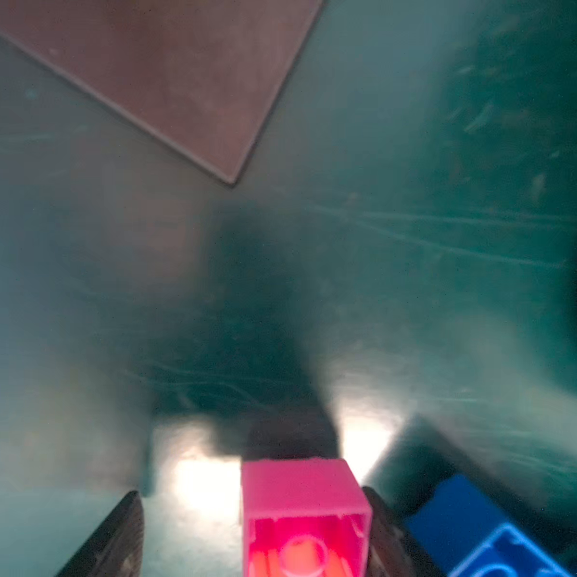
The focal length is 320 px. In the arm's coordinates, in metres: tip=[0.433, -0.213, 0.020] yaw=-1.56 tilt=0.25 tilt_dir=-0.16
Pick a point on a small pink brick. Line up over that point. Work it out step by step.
Small pink brick: at (303, 515)
Going straight down, the gripper lands at: (247, 492)
Gap right in the picture ≈ 0.014 m
Gap up in the picture ≈ 0.005 m (as if seen from straight overhead; perspective puts the point's pixel below the landing spot)
Picture right, in the arm's axes = (cos(yaw), sin(yaw)) = (cos(-1.56), sin(-1.56)) = (0.011, -1.000)
Picture up, in the arm's axes = (-sin(yaw), cos(yaw)) = (1.000, 0.011)
Move = gap right × picture right + gap up × picture up = 0.014 × (0.011, -1.000) + 0.005 × (1.000, 0.011) = (0.005, -0.014) m
Goal = tip + move = (0.433, -0.213) + (0.005, -0.014) = (0.438, -0.227) m
Length of the move = √(0.005² + (-0.014)²) = 0.015 m
Lined up before the move (within 0.02 m)? 0.015 < 0.02, so yes
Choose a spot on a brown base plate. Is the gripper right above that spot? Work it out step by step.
Brown base plate: at (167, 75)
Going straight down, the gripper lands at: (247, 492)
Gap right in the picture ≈ -0.018 m
Gap up in the picture ≈ 0.102 m
Picture right, in the arm's axes = (cos(yaw), sin(yaw)) = (cos(-1.56), sin(-1.56)) = (0.011, -1.000)
Picture up, in the arm's axes = (-sin(yaw), cos(yaw)) = (1.000, 0.011)
Move = gap right × picture right + gap up × picture up = -0.018 × (0.011, -1.000) + 0.102 × (1.000, 0.011) = (0.102, 0.019) m
Goal = tip + move = (0.433, -0.213) + (0.102, 0.019) = (0.535, -0.194) m
Length of the move = √(0.102² + 0.019²) = 0.104 m
Lined up (within 0.02 m)? 0.104 ≥ 0.02, so no
